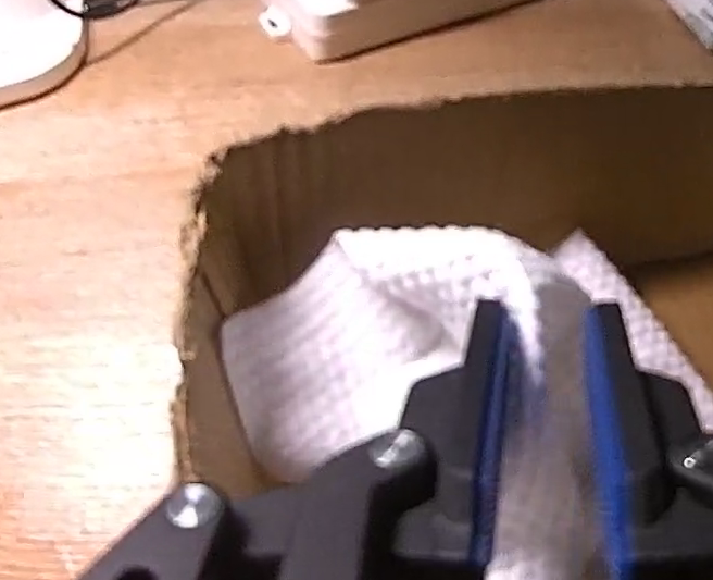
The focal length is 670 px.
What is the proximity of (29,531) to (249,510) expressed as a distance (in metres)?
0.12

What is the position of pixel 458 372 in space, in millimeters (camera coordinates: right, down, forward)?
(15, 13, 103)

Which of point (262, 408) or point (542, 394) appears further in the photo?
point (262, 408)

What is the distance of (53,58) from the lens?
26.8 centimetres

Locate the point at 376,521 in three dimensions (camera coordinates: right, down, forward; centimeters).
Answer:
(0.1, 2.7, 7.5)

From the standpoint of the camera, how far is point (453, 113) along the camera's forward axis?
15.9 cm

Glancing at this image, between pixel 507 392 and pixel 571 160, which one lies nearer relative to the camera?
pixel 507 392

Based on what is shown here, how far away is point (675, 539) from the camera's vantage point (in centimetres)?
6.8

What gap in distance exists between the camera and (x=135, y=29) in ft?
0.98

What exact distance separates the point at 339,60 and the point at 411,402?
0.722 feet

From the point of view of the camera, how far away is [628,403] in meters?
0.09

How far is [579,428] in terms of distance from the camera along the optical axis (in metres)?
0.12

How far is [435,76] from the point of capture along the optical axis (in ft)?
0.91

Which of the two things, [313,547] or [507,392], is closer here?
[313,547]

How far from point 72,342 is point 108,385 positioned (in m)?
0.02

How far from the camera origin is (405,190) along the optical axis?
172mm

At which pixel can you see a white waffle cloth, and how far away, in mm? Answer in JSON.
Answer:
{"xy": [373, 326], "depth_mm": 146}

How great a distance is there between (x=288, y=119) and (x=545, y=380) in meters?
0.18

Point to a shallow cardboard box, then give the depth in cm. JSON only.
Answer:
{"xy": [547, 152], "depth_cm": 17.1}
